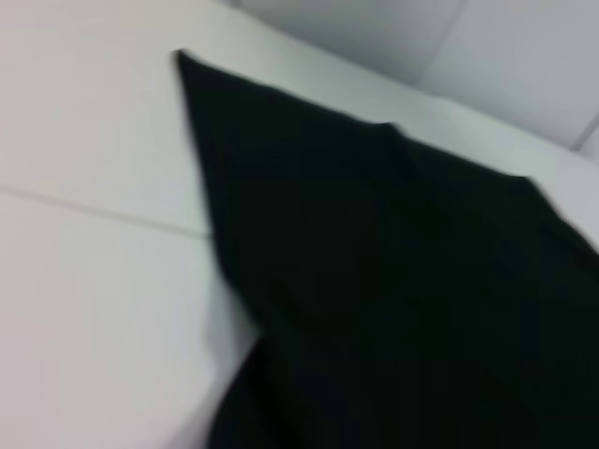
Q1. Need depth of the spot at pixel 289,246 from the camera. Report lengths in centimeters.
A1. The spot at pixel 289,246 sits about 41.0 cm away.

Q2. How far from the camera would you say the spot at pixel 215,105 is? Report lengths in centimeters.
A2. The spot at pixel 215,105 sits about 55.2 cm away.

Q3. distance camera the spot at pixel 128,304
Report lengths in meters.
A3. Close to 0.304 m.

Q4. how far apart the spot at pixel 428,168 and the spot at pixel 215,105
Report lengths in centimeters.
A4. approx 28.0 cm

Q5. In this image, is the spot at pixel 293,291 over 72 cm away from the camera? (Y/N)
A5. N

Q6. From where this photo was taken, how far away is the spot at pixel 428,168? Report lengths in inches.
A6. 27.2 in.

